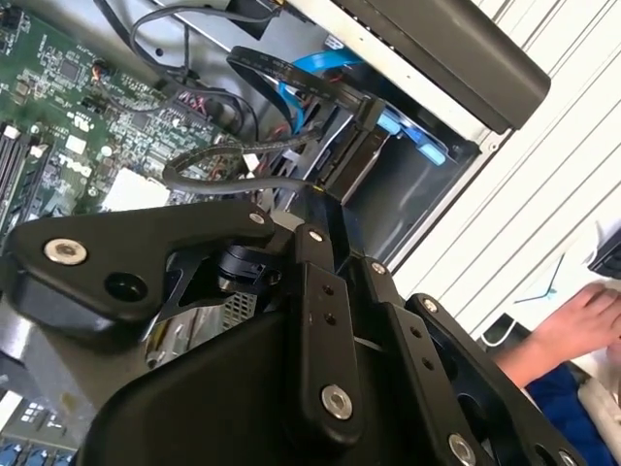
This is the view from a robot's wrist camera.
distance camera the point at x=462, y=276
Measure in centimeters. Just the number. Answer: 45.0
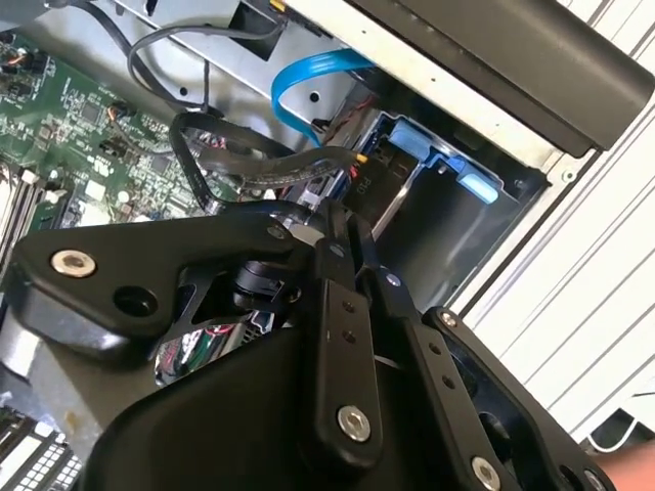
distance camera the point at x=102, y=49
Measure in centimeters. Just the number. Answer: 28.7
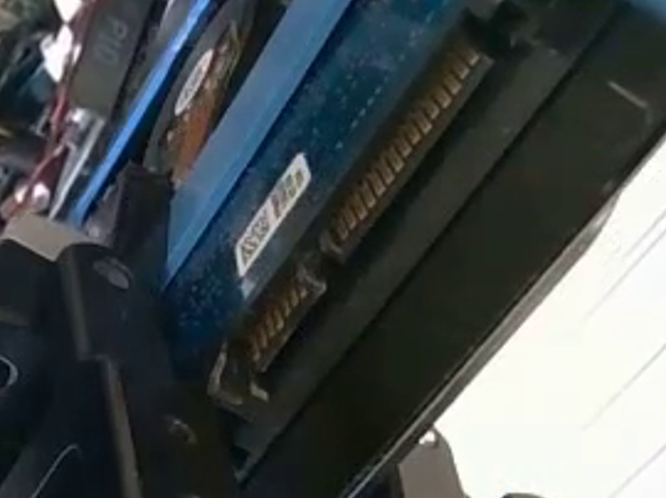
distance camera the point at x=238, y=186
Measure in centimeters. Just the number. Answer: 12.8
